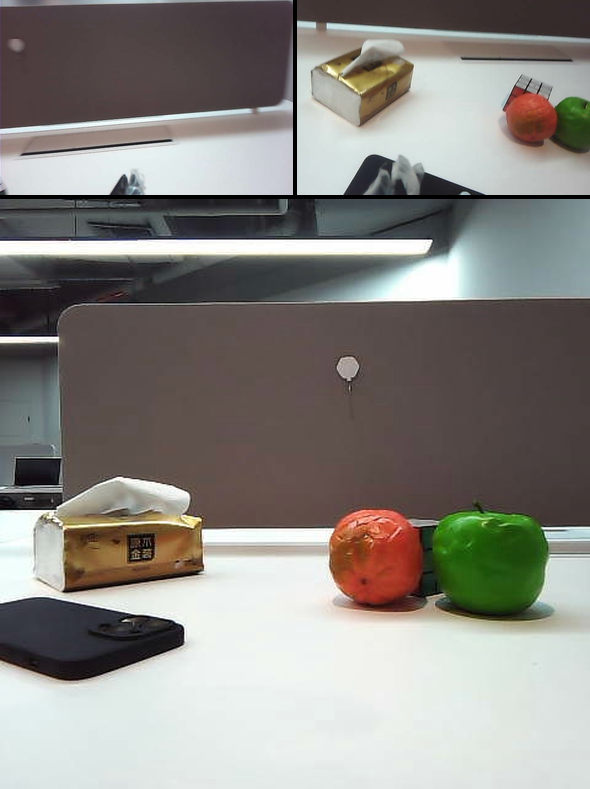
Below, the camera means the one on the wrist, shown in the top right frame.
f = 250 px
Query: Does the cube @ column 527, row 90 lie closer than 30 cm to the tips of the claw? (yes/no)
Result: no
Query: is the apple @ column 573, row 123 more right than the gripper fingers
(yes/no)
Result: yes
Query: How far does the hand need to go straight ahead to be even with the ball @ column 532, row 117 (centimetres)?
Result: 23.9 cm
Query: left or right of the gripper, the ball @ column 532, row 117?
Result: right
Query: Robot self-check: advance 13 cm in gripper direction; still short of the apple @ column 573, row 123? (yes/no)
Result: yes
